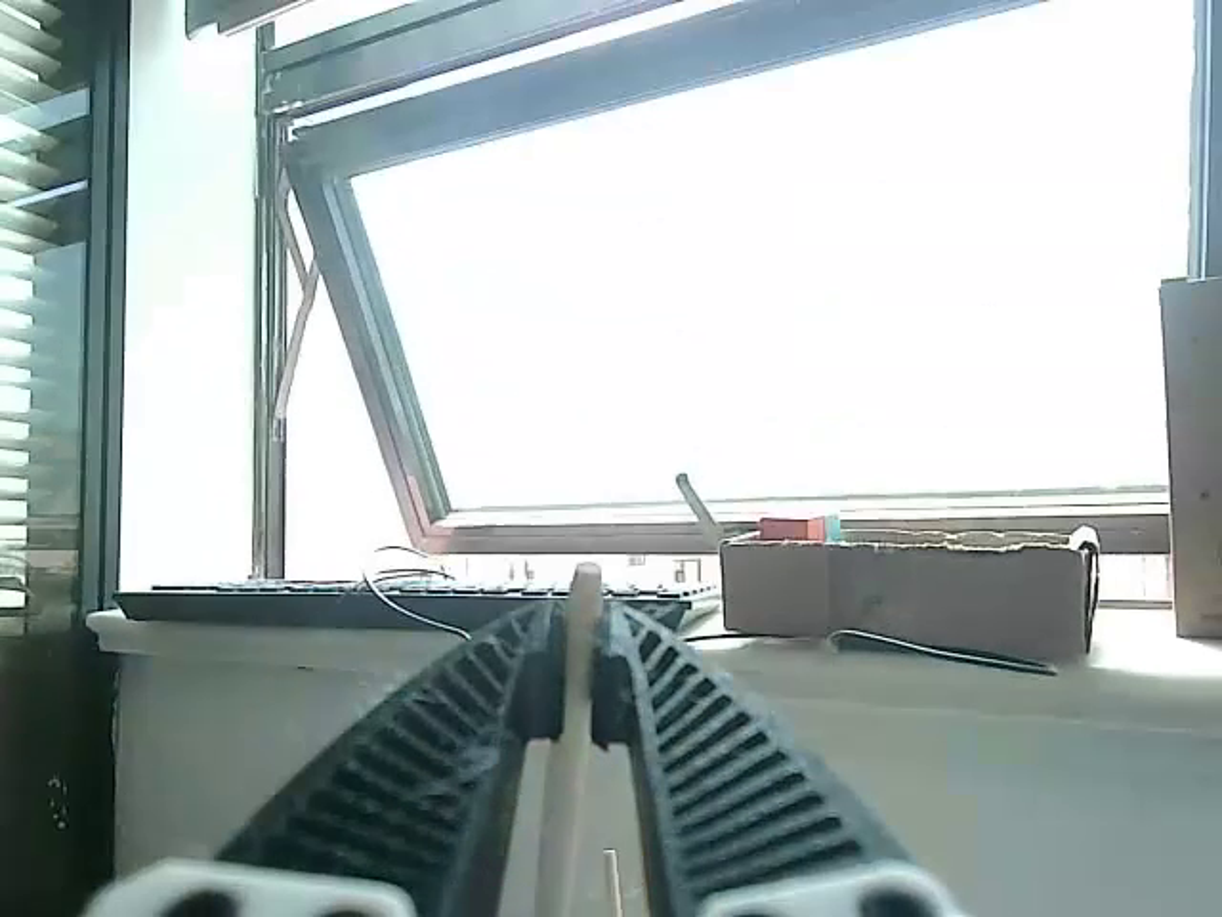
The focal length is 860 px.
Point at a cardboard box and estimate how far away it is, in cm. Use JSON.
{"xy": [1007, 593], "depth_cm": 40.9}
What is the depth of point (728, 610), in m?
0.478
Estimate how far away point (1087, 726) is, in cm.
41.5
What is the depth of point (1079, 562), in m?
0.395
